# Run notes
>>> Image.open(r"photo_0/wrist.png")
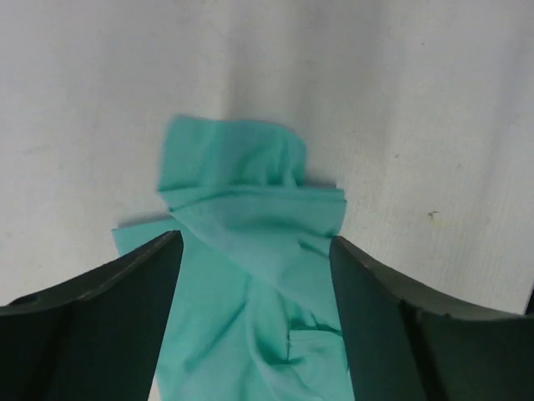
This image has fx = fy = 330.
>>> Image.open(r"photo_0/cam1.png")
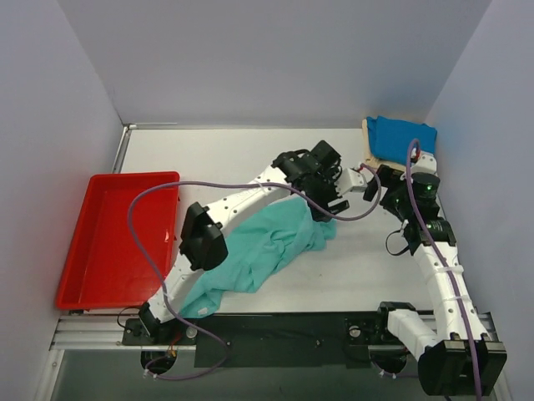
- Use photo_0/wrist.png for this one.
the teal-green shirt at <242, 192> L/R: left
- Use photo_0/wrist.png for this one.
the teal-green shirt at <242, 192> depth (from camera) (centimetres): 27.8
